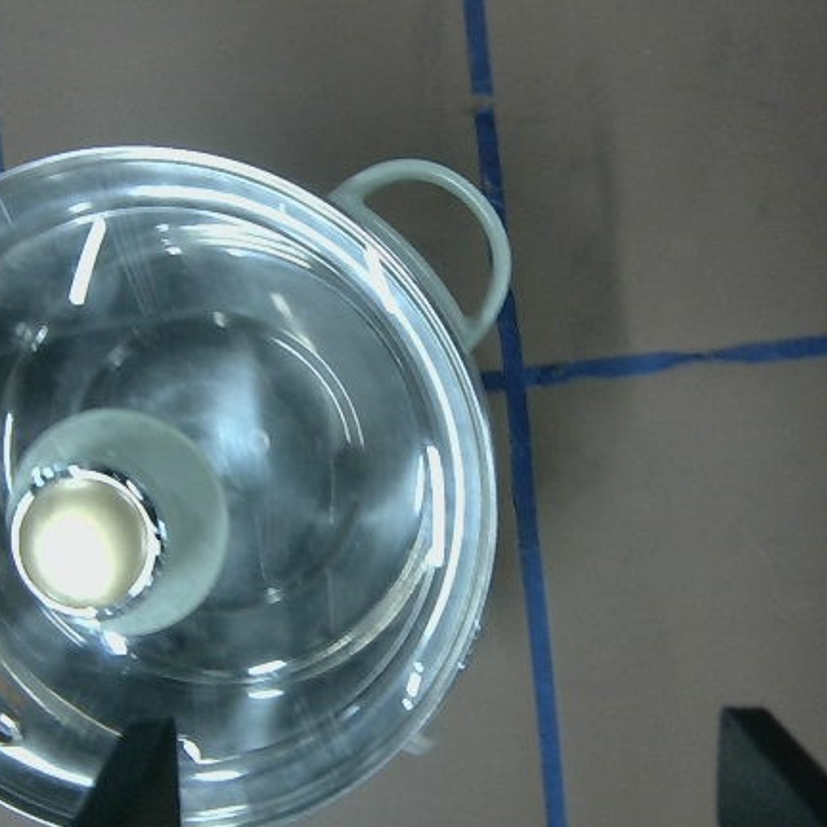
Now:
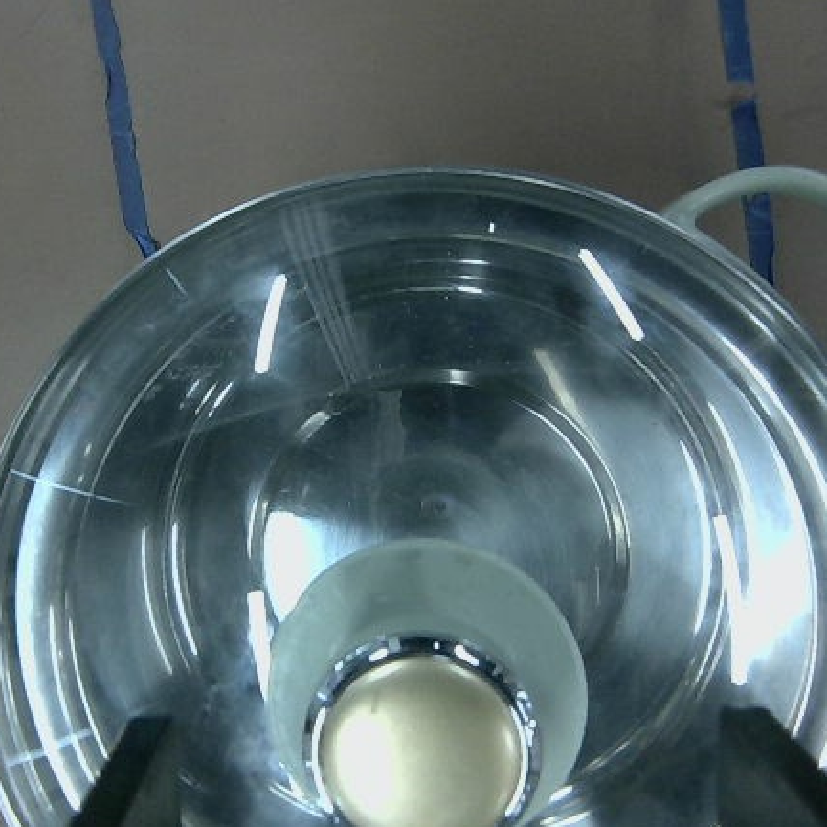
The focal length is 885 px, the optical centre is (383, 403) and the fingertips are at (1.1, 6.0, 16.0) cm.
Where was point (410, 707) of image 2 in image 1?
[81, 511]
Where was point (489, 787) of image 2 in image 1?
[128, 571]
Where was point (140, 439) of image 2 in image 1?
out of view
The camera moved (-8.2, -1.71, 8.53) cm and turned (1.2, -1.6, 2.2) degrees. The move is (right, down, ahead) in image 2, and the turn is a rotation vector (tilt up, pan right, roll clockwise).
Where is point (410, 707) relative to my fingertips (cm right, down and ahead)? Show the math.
Same point in image 1: (81, 511)
Lens distortion: small
Without the rotation = (81, 511) rotated by (-1.2, 1.6, -2.2) degrees = (112, 540)
Parallax in x = 112 - 410 = -298 px
Pixels from centre = 112 - 383 = -271 px
Depth = (focal length * move right - pixels from centre * move ahead) / parallax = (885 * (-8.2) - (-271) * 8.53) / (-298) = (-7257 - (-2311.63)) / (-298) = -4945.37 / (-298) = 16.6 cm
Right of the camera = (x - centre x) * depth / focal length = (410 - 383) * 16.6 / 885 = 0.5 cm
Down from the camera = (y - centre y) * depth / focal length = (707 - 403) * 16.6 / 885 = 5.7 cm
Offset = (right, down, depth) - fingertips = (0.5, 5.7, 16.6) - (1.1, 6.0, 16.0) = (-0.6, -0.3, 0.6) cm
Would closing now pinch that exact spot? maybe
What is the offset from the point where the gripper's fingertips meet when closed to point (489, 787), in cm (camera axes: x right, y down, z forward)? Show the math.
Same point in image 1: (128, 571)
Lens distortion: small
Without the rotation = (128, 571) rotated by (-1.2, 1.6, -2.2) degrees = (160, 598)
Parallax in x = 160 - 489 = -329 px
Pixels from centre = 160 - 383 = -223 px
Depth = (focal length * move right - pixels from centre * move ahead) / parallax = (885 * (-8.2) - (-223) * 8.53) / (-329) = (-7257 - (-1902.19)) / (-329) = -5354.81 / (-329) = 16.3 cm
Right of the camera = (x - centre x) * depth / focal length = (489 - 383) * 16.3 / 885 = 2.0 cm
Down from the camera = (y - centre y) * depth / focal length = (787 - 403) * 16.3 / 885 = 7.1 cm
Offset = (right, down, depth) - fingertips = (2.0, 7.1, 16.3) - (1.1, 6.0, 16.0) = (0.9, 1.1, 0.3) cm
Would closing now pinch that exact spot? maybe
